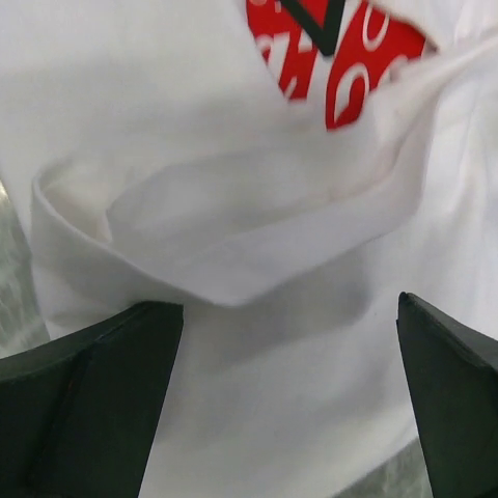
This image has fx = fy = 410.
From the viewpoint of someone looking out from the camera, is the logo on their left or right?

right

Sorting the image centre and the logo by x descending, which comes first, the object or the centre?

the object

